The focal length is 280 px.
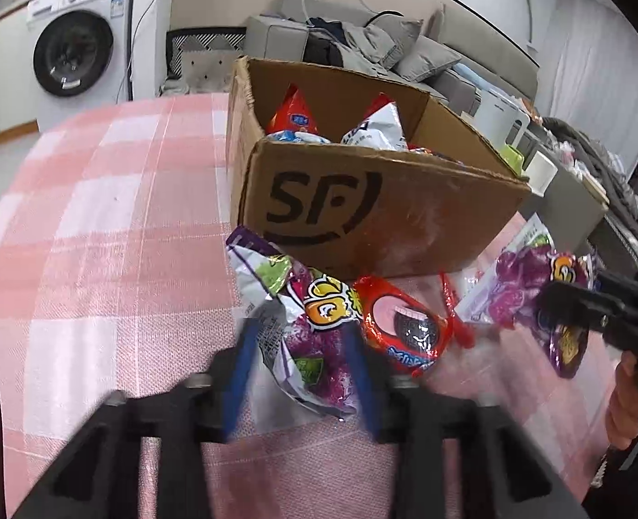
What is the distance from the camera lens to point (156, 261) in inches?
6.88

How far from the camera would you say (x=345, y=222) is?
146 millimetres

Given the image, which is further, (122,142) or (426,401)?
(122,142)

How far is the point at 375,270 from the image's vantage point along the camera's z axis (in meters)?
0.182

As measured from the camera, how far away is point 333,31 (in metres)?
1.198

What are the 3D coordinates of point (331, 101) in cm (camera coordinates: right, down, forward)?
(1.3, -14.4, 22.9)

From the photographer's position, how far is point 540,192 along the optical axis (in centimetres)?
83.9

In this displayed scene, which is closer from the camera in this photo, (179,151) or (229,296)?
(229,296)

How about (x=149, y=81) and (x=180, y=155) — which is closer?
(x=180, y=155)

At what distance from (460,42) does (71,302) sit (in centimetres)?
288.6

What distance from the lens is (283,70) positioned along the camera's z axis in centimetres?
19.7

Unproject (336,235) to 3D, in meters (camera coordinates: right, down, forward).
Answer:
(0.010, -0.013, 0.154)

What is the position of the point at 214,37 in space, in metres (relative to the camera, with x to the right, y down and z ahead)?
(-0.684, -1.501, 1.373)

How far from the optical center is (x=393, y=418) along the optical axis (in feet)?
0.215

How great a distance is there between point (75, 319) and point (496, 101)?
1165mm

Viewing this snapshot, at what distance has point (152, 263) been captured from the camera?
0.173 meters

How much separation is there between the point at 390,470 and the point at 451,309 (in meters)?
0.126

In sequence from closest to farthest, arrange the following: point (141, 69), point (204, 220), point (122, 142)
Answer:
point (204, 220)
point (122, 142)
point (141, 69)

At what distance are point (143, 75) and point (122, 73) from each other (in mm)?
122

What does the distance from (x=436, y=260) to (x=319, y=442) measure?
14.6 cm

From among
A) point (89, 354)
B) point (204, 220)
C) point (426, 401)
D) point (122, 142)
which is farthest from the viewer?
point (122, 142)

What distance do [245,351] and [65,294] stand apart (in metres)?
0.157

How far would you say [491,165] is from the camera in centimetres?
19.4
